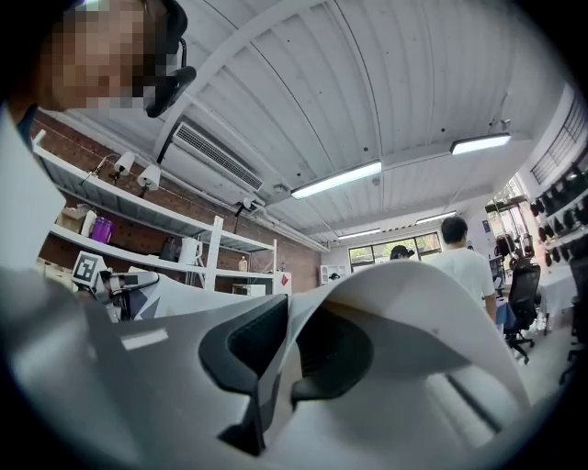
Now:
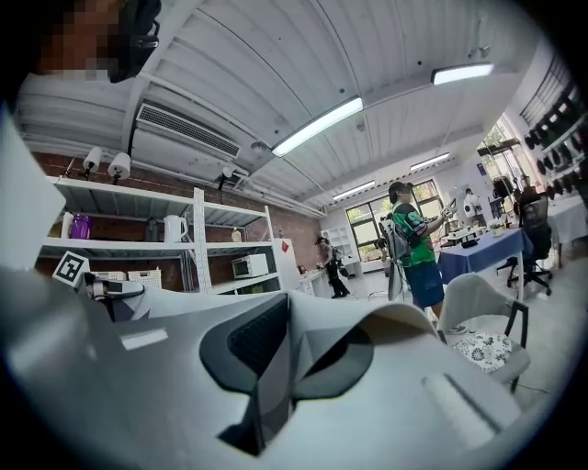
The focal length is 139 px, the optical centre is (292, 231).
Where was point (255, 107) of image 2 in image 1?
[285, 151]
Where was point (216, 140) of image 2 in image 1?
[242, 172]
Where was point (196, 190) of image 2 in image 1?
[216, 218]
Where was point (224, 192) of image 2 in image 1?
[240, 216]
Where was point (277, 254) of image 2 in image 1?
[276, 287]
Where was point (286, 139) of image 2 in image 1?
[306, 186]
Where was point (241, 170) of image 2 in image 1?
[259, 200]
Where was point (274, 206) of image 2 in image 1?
[281, 235]
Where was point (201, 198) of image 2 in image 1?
[220, 227]
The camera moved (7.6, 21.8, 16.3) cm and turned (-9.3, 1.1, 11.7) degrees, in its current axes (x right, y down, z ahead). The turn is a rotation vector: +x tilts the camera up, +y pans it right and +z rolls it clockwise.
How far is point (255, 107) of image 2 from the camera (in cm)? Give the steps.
Match in image 1: (285, 151)
Lens distortion: too large to triangulate
Depth by eye ≈ 131.0 cm
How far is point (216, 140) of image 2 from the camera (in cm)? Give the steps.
Match in image 1: (242, 172)
Lens distortion: too large to triangulate
Depth by eye ≈ 138.8 cm
